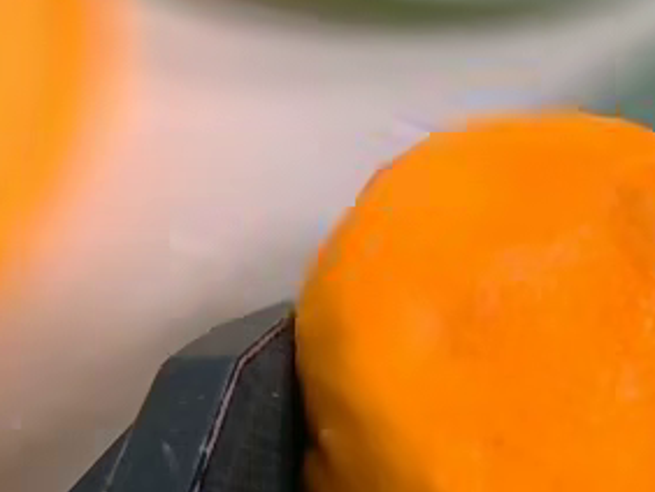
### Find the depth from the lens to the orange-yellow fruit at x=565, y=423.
7.9 cm.

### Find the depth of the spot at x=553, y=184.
9.2 cm.

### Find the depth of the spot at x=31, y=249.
17.0 cm.

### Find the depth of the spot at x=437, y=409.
8.0 cm.

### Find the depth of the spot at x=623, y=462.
7.7 cm.

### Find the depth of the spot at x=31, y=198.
17.1 cm.

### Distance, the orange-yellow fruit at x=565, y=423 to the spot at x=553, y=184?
2.6 cm.

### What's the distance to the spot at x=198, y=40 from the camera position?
19.9 cm.

